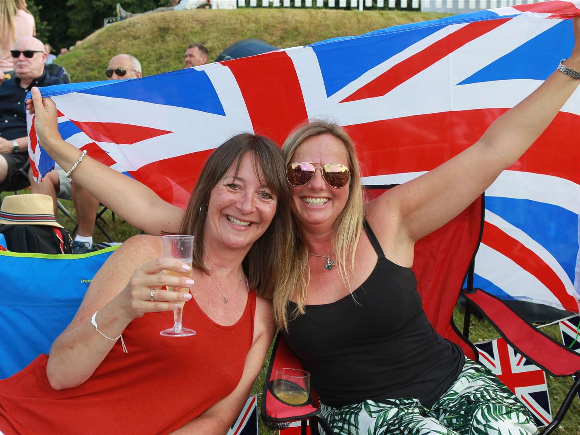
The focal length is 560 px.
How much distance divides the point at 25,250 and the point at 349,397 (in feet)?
7.35

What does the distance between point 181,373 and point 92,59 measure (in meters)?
11.2

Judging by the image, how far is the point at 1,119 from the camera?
5.18m

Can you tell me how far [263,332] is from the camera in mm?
2174

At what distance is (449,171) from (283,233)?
0.72m

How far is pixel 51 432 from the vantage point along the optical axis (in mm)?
1753

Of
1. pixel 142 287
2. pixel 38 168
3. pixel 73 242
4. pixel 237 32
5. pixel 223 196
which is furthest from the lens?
pixel 237 32

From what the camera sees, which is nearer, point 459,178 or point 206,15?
point 459,178

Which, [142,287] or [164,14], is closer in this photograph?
[142,287]

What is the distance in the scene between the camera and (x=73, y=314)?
2396 mm

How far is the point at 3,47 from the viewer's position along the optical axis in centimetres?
640

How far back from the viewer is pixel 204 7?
14.5 meters

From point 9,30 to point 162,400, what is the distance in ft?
19.5

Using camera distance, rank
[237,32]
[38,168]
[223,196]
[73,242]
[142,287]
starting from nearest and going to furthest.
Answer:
[142,287] → [223,196] → [38,168] → [73,242] → [237,32]

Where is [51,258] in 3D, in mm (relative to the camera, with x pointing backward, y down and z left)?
(-2400, 175, 1022)

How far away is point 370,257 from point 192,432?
0.92 metres

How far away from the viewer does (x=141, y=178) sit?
9.47 ft

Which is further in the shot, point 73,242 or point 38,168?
point 73,242

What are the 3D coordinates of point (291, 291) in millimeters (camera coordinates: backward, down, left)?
(-2158, 287, -4)

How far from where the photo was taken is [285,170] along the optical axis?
218cm

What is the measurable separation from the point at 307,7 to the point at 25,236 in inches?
497

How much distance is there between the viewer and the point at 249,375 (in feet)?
6.78

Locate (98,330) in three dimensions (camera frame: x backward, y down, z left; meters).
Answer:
(-1.64, 0.33, 0.56)
